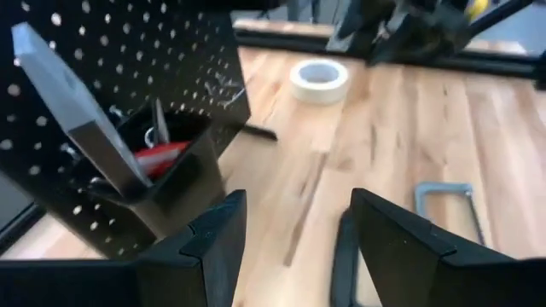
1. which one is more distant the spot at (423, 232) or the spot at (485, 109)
I'd go with the spot at (485, 109).
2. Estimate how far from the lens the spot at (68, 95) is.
129 millimetres from the camera.
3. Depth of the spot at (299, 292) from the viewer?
305 millimetres or so.
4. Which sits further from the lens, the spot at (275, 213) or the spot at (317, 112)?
It's the spot at (317, 112).
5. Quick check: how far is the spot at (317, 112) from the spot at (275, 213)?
approx 233 millimetres
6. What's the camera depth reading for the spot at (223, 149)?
I'd say 439 millimetres.
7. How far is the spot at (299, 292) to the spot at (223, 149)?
Roughly 236 millimetres.
